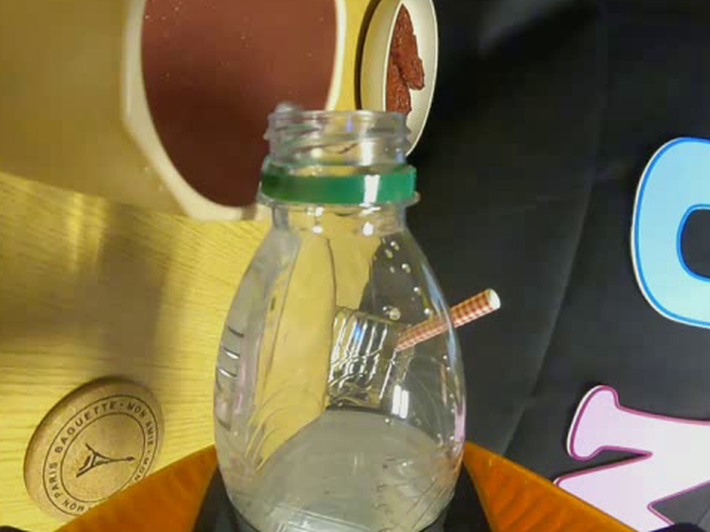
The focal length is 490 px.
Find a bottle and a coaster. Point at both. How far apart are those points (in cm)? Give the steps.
Bottle: pixel (338, 406), depth ≈ 9.2 cm
Coaster: pixel (94, 443), depth ≈ 24.2 cm
Gap across the image ≈ 18.2 cm
Depth gap = 24.2 - 9.2 = 15.0 cm
Straight-line distance = √(gap across the image² + depth gap²) = √(18.2² + 15.0²) = 23.6 cm
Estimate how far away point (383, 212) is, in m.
0.09
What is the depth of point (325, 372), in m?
0.09
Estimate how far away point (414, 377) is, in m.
0.09
